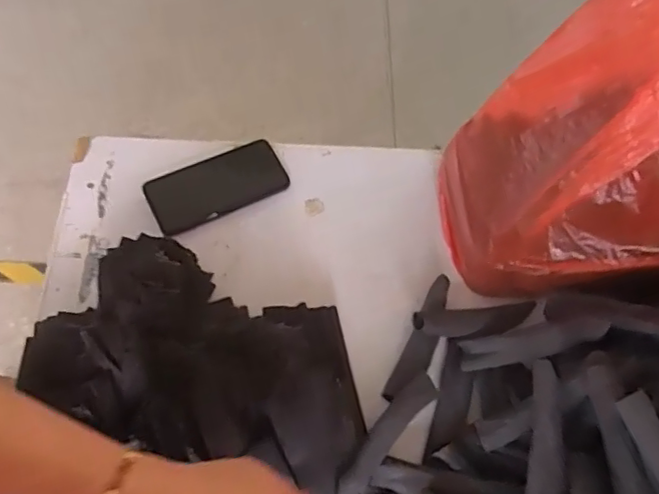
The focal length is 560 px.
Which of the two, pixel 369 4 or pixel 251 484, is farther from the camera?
pixel 369 4

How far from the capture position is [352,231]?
0.69 m

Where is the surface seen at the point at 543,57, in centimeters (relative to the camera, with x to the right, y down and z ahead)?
(20.0, -17.7, 52.3)

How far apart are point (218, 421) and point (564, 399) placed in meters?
0.31

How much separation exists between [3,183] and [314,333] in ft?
4.49

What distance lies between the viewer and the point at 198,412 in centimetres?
49.4

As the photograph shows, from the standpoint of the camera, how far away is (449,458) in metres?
0.54

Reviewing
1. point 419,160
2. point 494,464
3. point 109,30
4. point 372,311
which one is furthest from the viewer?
point 109,30

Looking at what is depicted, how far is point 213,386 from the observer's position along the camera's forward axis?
50.7 centimetres

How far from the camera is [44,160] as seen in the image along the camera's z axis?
161.5 centimetres

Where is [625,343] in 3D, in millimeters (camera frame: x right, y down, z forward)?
(289, 94, 548)

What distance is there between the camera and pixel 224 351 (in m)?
0.53

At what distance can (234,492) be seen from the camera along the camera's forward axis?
394mm

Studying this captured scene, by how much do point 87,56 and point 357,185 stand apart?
1717 millimetres

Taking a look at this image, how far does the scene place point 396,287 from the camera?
653 millimetres

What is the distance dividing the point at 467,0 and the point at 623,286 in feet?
5.97

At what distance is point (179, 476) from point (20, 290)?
4.147 ft

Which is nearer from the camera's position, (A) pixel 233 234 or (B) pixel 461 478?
(B) pixel 461 478

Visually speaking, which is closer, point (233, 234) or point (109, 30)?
point (233, 234)

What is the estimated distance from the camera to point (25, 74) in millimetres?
2115

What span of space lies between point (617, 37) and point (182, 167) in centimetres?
48.6

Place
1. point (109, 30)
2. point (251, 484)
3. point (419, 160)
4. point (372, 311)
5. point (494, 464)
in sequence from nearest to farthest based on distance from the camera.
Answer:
1. point (251, 484)
2. point (494, 464)
3. point (372, 311)
4. point (419, 160)
5. point (109, 30)

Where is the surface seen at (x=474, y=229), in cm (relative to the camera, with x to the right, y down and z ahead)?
(15.1, -1.8, 58.3)
